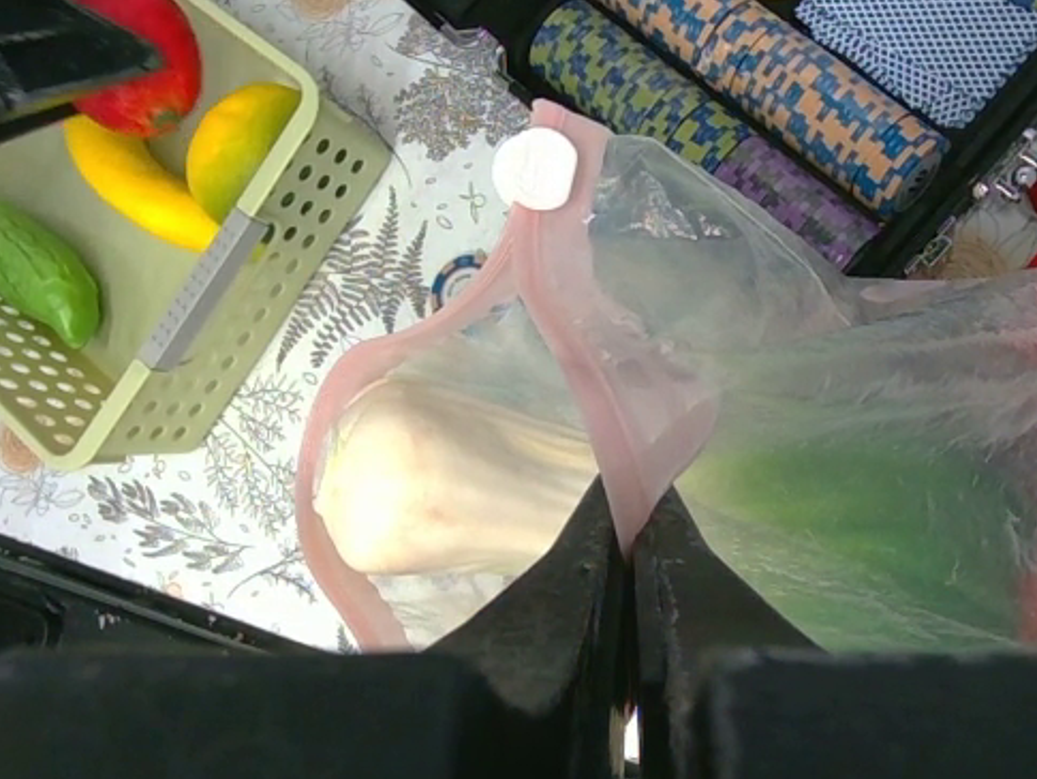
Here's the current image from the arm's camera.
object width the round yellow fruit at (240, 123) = 0.036m
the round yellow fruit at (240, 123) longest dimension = 0.061m
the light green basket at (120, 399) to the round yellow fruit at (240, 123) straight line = 0.133m
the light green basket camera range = 0.402m
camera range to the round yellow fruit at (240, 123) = 0.412m
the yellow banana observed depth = 0.471m
